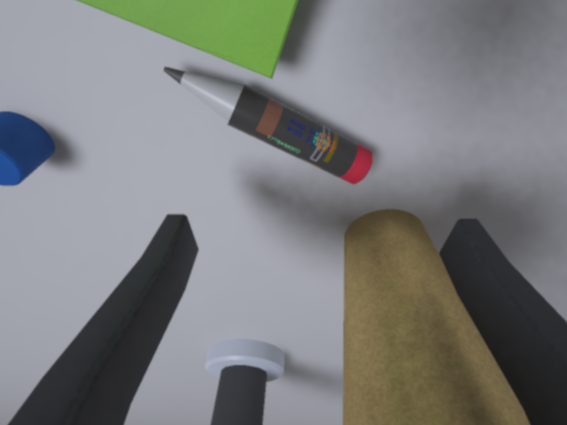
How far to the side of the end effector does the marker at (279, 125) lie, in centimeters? 1.7 cm left
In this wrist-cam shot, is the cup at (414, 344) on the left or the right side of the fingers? right
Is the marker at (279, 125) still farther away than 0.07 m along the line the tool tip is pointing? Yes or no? no
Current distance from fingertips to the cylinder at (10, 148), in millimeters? 139 mm
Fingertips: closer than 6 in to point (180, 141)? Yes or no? yes
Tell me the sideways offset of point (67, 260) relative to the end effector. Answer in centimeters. 18.4 cm left
